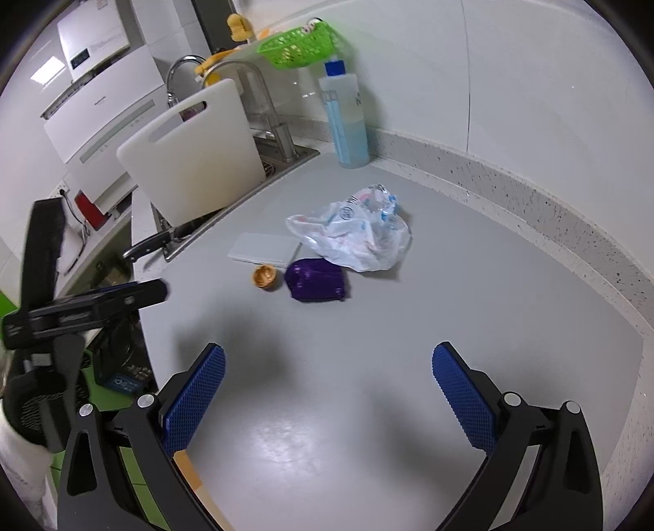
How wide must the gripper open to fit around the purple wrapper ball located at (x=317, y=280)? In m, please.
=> 0.070 meters
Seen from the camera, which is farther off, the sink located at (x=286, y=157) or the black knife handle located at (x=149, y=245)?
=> the sink
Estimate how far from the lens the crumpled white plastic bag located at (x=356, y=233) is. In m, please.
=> 0.291 meters
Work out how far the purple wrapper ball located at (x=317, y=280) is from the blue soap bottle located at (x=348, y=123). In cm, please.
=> 28.5 centimeters
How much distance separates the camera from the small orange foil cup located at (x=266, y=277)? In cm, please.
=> 31.5 centimeters
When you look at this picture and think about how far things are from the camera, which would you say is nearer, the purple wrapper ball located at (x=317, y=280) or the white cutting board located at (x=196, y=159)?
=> the purple wrapper ball
